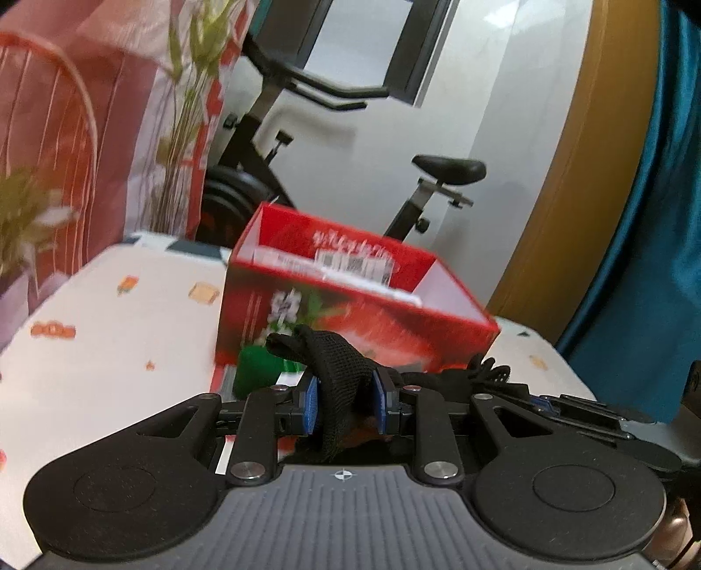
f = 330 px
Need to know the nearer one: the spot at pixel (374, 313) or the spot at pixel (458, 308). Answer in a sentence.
The nearer to the camera, of the spot at pixel (374, 313) and the spot at pixel (458, 308), is the spot at pixel (374, 313).
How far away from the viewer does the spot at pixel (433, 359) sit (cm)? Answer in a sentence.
The spot at pixel (433, 359) lies at roughly 35.0 cm from the camera.
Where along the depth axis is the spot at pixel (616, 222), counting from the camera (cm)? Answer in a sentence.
The distance between the lens and the spot at pixel (616, 222) is 72.6 cm.
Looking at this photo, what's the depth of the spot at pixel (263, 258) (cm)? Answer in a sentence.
The camera is separated from the spot at pixel (263, 258) by 42.4 cm.
